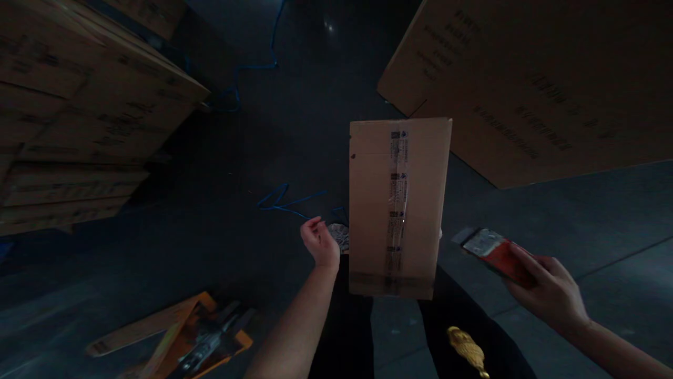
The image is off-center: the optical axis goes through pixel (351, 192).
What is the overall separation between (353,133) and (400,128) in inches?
4.46

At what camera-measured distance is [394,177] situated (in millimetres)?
408

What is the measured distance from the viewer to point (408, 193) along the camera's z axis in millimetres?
410

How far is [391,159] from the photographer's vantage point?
1.313ft

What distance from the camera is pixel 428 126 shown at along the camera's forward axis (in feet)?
1.254

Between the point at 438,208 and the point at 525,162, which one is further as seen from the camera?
the point at 525,162

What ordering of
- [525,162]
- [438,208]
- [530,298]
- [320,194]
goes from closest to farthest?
[530,298] < [438,208] < [525,162] < [320,194]

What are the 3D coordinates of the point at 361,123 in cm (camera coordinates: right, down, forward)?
(2.4, -22.6, 40.1)

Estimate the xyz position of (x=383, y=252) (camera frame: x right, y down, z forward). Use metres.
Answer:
(0.089, 0.215, 0.447)

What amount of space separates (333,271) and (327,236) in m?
0.099

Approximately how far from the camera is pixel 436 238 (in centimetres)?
43.1

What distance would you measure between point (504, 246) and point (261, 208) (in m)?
1.117

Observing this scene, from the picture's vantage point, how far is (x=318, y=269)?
35.3 centimetres

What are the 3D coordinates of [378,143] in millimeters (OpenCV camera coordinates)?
(67, -160, 398)

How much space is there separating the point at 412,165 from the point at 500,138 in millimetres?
520

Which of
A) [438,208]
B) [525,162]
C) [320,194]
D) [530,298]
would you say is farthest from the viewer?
[320,194]

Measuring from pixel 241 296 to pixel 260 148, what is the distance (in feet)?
4.483

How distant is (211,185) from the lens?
1157mm

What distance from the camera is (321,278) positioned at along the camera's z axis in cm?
34.7

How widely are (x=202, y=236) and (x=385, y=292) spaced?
4.571 ft

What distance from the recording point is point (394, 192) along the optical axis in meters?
0.414

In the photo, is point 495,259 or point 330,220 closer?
point 495,259

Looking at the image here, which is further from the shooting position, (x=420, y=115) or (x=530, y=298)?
(x=420, y=115)
